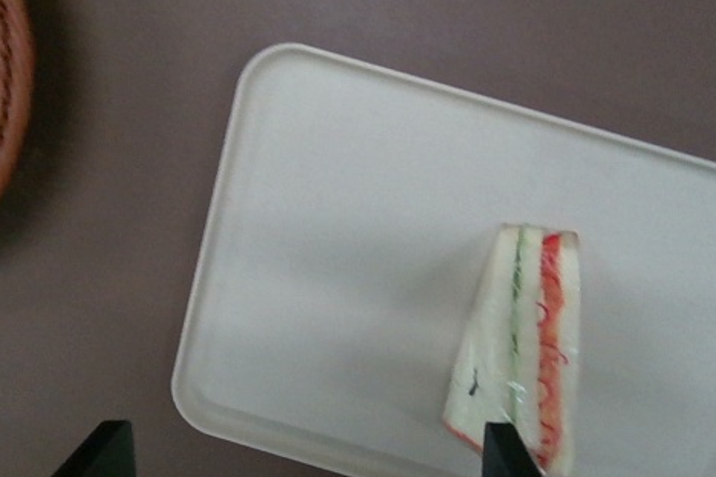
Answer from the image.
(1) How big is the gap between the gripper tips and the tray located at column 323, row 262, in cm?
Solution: roughly 22.6 centimetres
